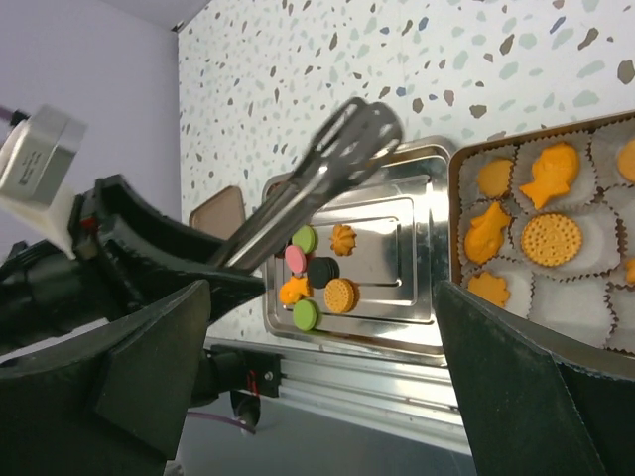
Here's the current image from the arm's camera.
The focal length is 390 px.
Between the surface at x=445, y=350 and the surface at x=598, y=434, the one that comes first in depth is the surface at x=598, y=434.
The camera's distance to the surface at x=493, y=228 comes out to 379 mm.
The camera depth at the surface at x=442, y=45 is 448 mm.
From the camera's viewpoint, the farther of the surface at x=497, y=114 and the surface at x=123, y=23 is the surface at x=123, y=23.
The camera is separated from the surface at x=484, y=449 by 104 mm.
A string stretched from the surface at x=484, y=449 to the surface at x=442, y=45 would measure 457 mm.
